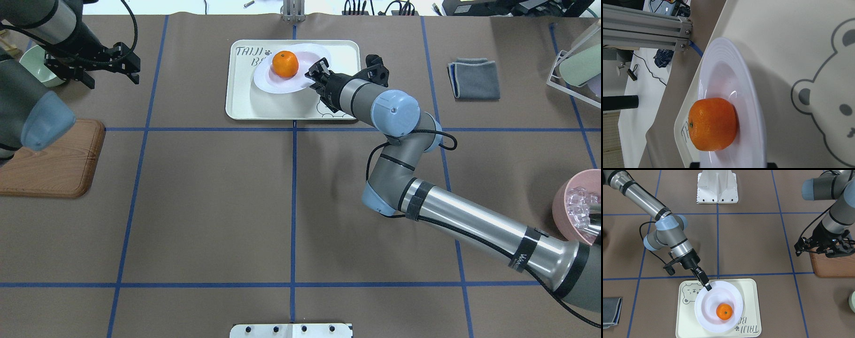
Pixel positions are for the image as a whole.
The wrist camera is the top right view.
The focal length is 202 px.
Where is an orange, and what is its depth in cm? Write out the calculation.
Location: (713, 124)
Opposite edges: (713, 97), (713, 151)
Size in the image = 151 - 97 = 54 px
Physical size ≈ 5.7 cm
Distance from the camera = focal length × physical size / size in the image = 202 × 5.7 / 54 = 21.3 cm
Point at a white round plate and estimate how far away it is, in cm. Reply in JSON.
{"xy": [724, 71], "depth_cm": 24.7}
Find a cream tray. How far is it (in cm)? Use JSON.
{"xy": [794, 23], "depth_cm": 22.0}
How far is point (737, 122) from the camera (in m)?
0.221
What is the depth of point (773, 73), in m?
0.240
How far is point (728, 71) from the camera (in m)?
0.237
